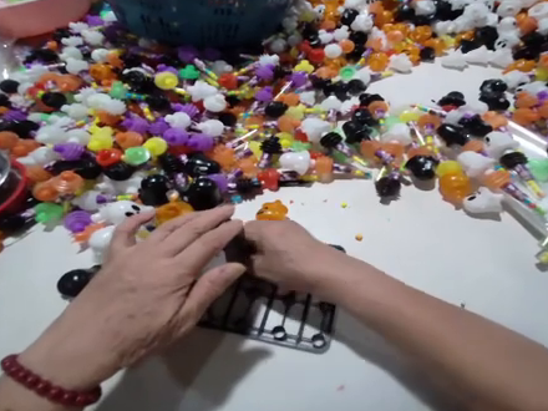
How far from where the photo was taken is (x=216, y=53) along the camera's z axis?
0.572m

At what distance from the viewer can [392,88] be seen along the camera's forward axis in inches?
23.78

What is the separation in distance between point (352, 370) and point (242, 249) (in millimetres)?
167

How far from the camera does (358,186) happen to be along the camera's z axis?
51.4cm

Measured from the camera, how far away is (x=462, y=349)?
1.019 ft

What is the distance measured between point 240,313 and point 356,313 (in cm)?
13.4

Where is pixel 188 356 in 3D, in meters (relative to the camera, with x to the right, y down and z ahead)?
(-0.076, 0.174, 0.421)

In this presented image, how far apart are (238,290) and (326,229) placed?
128 mm

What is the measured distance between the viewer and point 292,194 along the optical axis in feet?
1.701

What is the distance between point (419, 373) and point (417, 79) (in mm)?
546

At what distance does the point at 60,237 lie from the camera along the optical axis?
52.6cm

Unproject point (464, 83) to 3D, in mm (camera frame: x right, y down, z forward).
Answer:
(318, -268, 598)

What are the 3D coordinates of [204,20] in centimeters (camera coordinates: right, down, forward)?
(-10.6, -36.8, 53.3)

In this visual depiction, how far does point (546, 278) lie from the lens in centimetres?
42.9

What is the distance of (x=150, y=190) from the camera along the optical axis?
40.4cm

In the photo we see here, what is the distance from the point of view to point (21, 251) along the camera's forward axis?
1.699ft
